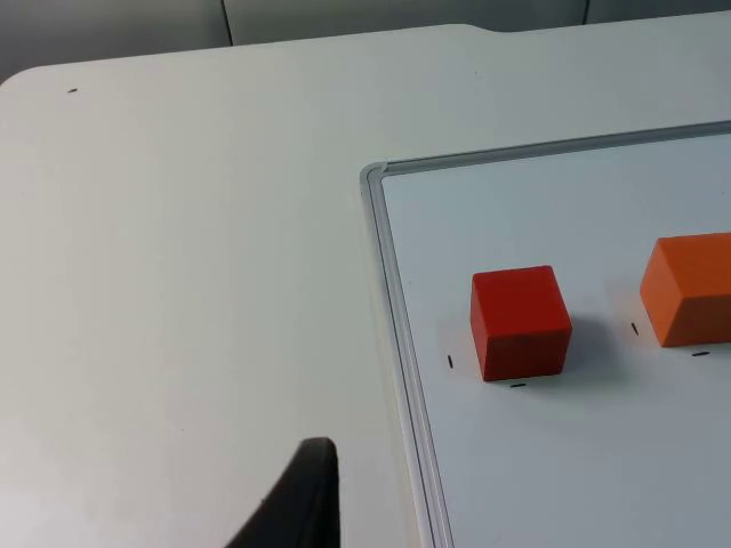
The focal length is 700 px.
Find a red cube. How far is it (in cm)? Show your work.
Location: (519, 316)
Edges: (515, 270), (527, 375)
Span in the image = sqrt((527 - 515)^2 + (375 - 270)^2) = 106 px
Actual span: about 6.6 cm
Depth = focal length * actual span / span in the image = 700 * 6.6 / 106 = 43.6 cm
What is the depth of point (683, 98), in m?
0.637
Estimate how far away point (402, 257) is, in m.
0.521
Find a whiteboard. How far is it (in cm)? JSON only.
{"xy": [605, 453], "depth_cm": 40.7}
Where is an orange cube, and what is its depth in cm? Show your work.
Location: (687, 282)
Edges: (685, 236), (685, 344)
Span in the image = 344 - 236 = 108 px
Actual span: about 6.8 cm
Depth = focal length * actual span / span in the image = 700 * 6.8 / 108 = 44.1 cm
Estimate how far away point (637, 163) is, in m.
0.573
